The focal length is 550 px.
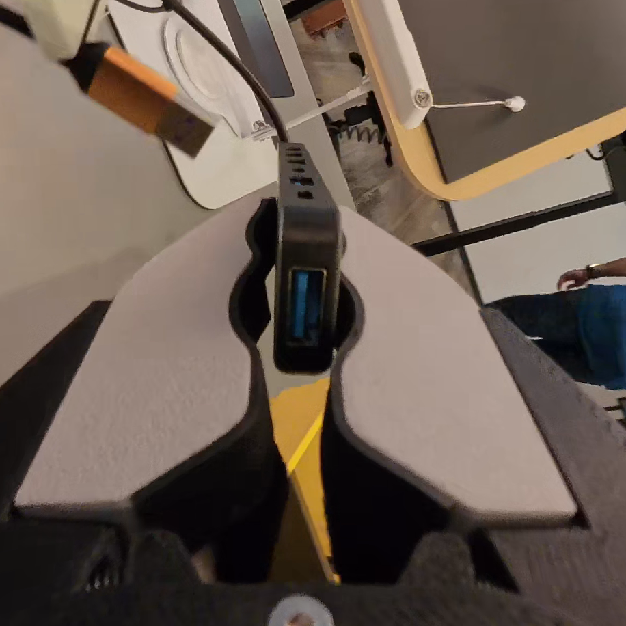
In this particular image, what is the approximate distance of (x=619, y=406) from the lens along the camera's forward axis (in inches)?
118.85

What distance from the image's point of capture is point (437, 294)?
9.7 centimetres

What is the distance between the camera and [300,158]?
145 mm

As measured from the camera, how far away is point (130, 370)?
8.1 cm

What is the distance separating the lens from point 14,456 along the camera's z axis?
69mm
